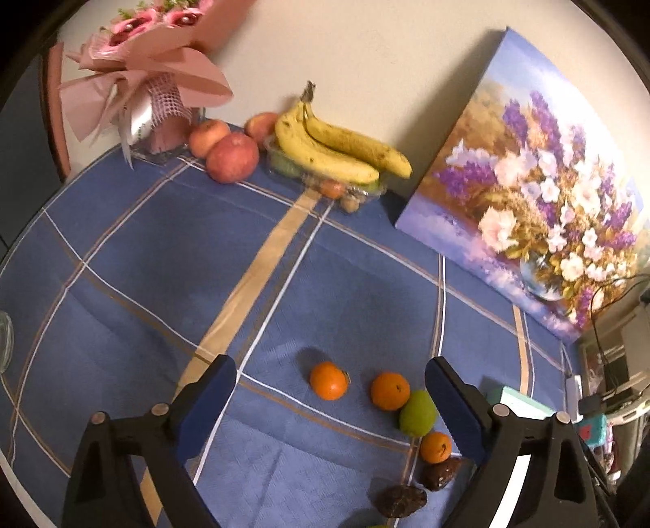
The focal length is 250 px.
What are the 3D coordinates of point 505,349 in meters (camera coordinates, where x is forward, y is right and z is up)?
(0.316, 0.283, -0.103)

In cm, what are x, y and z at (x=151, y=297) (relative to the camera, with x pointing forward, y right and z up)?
(20.4, -17.7, -1.2)

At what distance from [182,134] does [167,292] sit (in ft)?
0.88

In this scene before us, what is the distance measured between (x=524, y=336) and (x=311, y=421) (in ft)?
1.34

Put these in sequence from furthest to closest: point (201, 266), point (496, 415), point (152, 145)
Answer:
point (152, 145), point (201, 266), point (496, 415)

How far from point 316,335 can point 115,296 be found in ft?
0.72

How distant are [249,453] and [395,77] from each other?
0.49m

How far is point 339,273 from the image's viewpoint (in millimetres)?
290

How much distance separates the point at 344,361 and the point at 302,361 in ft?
0.14

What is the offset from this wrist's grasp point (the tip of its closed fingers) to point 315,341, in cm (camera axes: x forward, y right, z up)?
(10.9, -1.3, -2.0)

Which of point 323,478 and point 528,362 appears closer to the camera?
point 323,478

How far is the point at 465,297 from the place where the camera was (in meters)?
0.34

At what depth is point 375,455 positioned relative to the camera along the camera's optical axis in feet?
0.65

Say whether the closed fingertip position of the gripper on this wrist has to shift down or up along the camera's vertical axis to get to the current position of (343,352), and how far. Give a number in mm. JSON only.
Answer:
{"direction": "down", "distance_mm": 33}

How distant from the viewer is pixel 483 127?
235 mm

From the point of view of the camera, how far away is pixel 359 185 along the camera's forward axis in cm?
32.2

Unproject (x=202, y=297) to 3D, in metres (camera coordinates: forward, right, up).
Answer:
(0.223, -0.124, -0.012)

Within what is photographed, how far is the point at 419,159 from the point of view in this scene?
364mm

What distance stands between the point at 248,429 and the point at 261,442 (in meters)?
0.01

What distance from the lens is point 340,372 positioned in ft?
0.67

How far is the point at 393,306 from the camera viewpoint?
29.0 cm

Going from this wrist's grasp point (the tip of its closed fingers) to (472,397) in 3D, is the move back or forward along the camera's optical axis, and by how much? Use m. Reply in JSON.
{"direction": "back", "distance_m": 0.057}

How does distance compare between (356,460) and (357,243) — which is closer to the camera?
(356,460)

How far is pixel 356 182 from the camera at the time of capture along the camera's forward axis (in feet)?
1.05

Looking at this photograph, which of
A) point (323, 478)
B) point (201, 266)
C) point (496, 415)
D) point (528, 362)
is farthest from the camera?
point (528, 362)

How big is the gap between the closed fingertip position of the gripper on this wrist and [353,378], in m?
0.12

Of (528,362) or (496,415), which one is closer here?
(496,415)
